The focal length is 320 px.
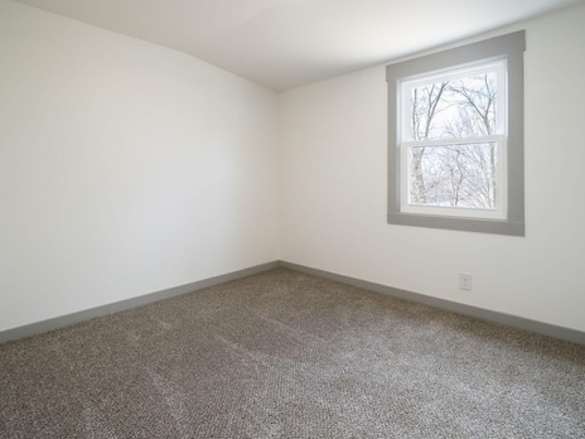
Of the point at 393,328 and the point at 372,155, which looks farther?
the point at 372,155

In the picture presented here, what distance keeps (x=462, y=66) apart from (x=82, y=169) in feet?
10.4

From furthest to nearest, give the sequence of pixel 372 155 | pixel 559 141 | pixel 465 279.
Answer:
pixel 372 155
pixel 465 279
pixel 559 141

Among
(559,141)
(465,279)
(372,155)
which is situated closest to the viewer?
(559,141)

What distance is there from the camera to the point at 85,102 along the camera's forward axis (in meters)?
2.53

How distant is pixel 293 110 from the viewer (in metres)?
3.88

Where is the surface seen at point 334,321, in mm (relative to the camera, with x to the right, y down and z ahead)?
(341, 801, 2571)

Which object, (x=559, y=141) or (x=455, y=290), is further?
(x=455, y=290)

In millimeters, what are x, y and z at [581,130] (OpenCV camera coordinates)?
(1888, -582, 2008)

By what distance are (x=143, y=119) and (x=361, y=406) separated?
2.75 metres

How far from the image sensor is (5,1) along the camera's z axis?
7.11ft

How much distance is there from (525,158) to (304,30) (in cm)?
191

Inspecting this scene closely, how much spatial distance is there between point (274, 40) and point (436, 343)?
105 inches

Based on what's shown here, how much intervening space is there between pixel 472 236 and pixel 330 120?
1.85m

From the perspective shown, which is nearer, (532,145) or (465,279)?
(532,145)

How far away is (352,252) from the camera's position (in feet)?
11.2

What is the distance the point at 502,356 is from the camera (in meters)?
1.98

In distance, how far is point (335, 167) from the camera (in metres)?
3.49

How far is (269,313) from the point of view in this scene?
274 centimetres

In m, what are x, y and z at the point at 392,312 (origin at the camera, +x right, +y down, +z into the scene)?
(0.85, 0.78, 2.71)

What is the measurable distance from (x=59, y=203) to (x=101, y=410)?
1.59m

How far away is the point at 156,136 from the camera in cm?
296

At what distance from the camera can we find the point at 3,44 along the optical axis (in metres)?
2.17
